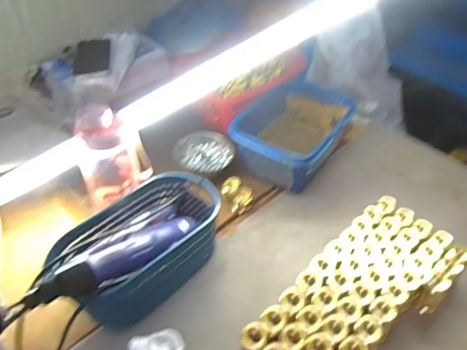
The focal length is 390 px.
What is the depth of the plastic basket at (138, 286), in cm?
57.6
